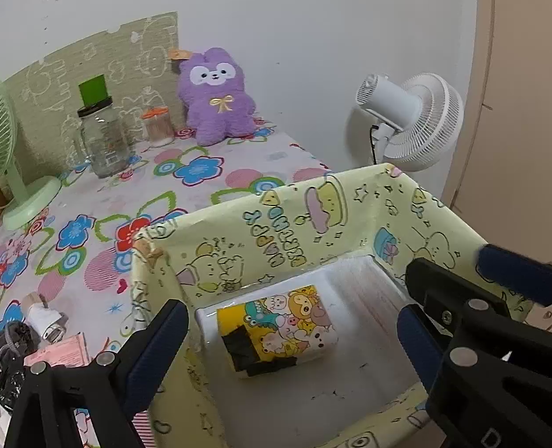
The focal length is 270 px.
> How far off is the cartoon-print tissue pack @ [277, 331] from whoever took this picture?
~17.0 centimeters
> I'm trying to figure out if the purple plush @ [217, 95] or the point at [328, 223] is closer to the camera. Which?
The point at [328, 223]
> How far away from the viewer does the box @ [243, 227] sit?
~17.5 centimeters
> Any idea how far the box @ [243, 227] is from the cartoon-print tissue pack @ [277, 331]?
~7.2 centimeters
